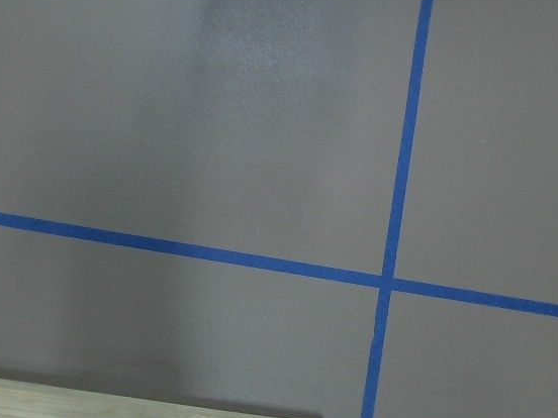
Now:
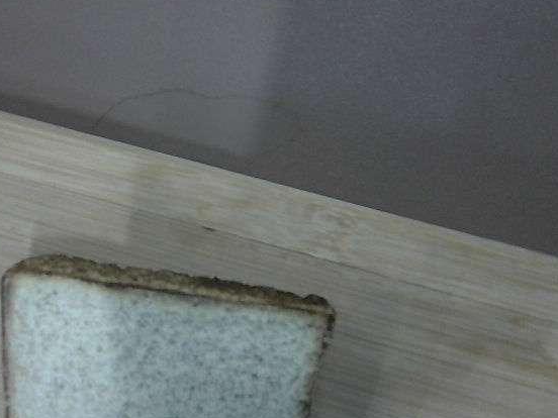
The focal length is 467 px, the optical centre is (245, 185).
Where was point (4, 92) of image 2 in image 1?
[28, 372]
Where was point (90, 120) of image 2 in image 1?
[76, 382]
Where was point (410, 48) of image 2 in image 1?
[224, 335]
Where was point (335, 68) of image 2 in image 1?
[192, 346]
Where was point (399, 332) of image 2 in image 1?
out of view
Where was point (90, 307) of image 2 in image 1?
out of view
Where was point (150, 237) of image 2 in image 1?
out of view
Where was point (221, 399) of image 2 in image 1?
out of view
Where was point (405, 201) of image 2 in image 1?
[229, 403]
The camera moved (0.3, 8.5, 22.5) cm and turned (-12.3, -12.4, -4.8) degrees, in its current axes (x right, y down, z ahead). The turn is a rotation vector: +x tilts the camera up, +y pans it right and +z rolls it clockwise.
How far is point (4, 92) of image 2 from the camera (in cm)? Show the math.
Same point in image 1: (28, 372)
Lens distortion: small
Corrected for the turn = (28, 372) rotated by (12.3, 12.4, 4.8) degrees = (141, 242)
Parallax in y = 242 - 92 = 150 px
Pixels from centre = 242 - 185 = 57 px
Depth = (focal length * move down - pixels from centre * move ahead) / parallax = (467 * 8.5 - 57 * 22.5) / 150 = (3969.5 - 1282.5) / 150 = 2687 / 150 = 17.9 cm
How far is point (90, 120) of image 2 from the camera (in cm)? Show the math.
Same point in image 1: (76, 382)
Lens distortion: small
Corrected for the turn = (76, 382) rotated by (12.3, 12.4, 4.8) degrees = (180, 256)
Parallax in y = 256 - 120 = 136 px
Pixels from centre = 256 - 185 = 71 px
Depth = (focal length * move down - pixels from centre * move ahead) / parallax = (467 * 8.5 - 71 * 22.5) / 136 = (3969.5 - 1597.5) / 136 = 2372 / 136 = 17.4 cm
